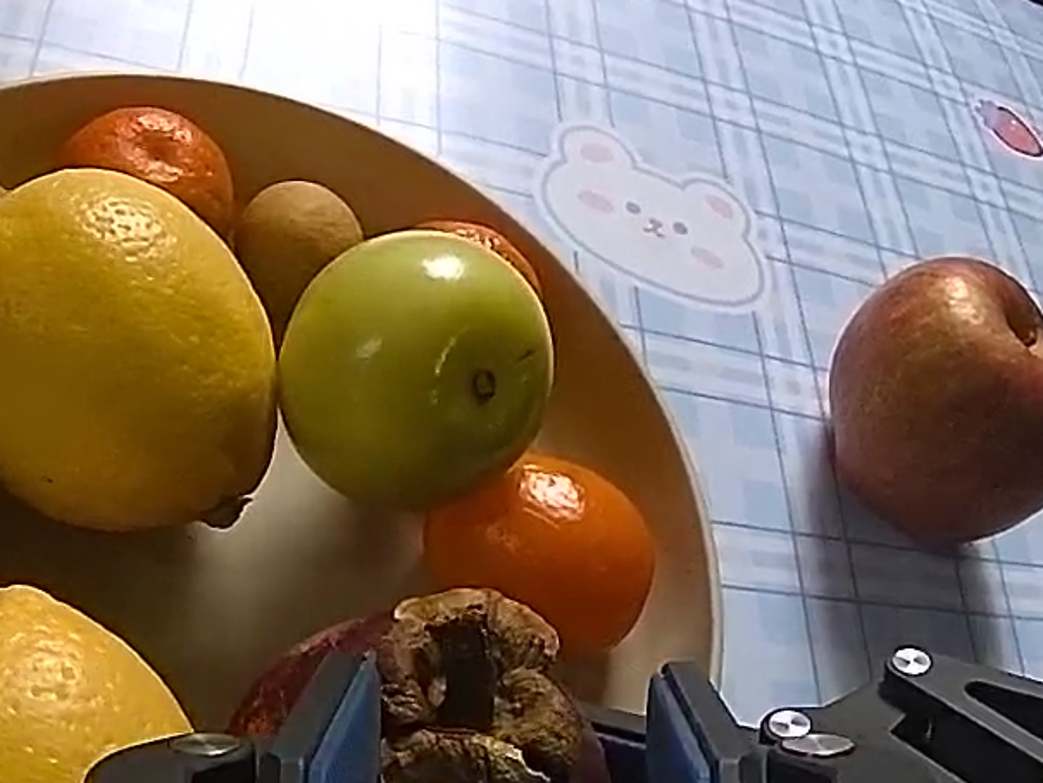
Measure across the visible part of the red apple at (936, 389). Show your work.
Real size ≈ 6.3 cm
Edge pixels: (871, 295), (1027, 520)
Size in pixels = √((1027 − 871)² + (520 − 295)²) = 274 px
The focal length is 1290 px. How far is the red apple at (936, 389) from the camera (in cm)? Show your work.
Distance from the camera = focal length × real size / size in pixels = 1290 × 6.3 / 274 = 29.7 cm
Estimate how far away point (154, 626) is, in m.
0.217
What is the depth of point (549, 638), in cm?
16.6
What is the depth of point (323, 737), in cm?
11.8
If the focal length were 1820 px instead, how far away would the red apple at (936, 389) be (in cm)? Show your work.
Distance from the camera = focal length × real size / size in pixels = 1820 × 6.3 / 274 = 41.8 cm
